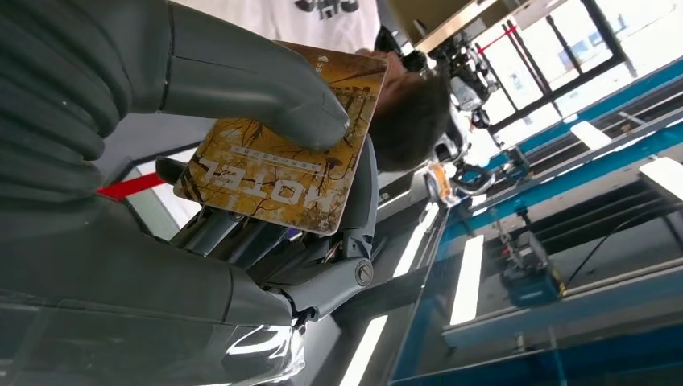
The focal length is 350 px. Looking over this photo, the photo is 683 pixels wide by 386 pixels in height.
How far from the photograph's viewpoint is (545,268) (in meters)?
2.02
